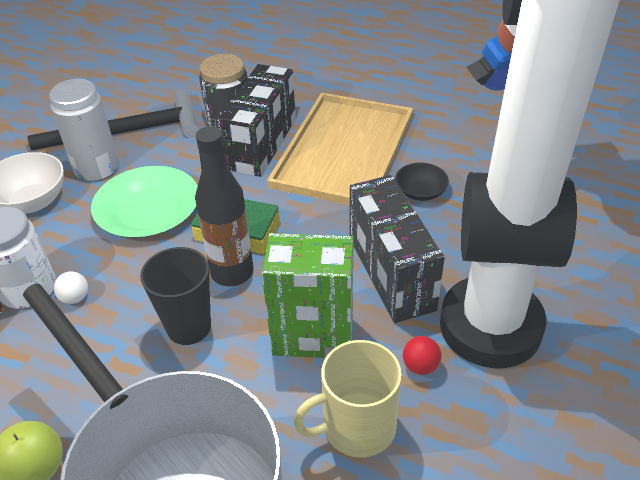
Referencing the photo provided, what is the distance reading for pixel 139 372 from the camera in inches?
33.66

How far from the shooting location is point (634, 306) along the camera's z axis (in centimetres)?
90.6

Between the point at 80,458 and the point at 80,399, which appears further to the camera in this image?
the point at 80,399

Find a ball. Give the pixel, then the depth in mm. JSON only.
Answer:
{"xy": [70, 287], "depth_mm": 908}

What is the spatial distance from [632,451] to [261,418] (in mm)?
407

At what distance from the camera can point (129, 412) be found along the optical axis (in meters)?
0.723

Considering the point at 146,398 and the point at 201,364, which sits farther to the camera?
the point at 201,364

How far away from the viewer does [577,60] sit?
564mm

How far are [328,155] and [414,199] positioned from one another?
177 mm

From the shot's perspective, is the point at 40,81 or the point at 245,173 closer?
the point at 245,173

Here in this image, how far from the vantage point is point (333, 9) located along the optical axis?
4.937 ft

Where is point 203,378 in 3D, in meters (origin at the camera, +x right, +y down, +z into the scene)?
(-0.119, 0.141, 0.717)

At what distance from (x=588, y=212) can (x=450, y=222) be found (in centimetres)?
20.5

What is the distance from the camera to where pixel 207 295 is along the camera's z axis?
33.24 inches

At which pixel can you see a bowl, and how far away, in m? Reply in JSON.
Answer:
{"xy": [30, 181], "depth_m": 1.107}

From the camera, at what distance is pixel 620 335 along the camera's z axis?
874 millimetres

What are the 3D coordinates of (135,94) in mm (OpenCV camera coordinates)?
(-340, -268, 1292)

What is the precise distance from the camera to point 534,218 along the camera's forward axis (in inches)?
27.59

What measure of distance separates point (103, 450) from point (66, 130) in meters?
0.524
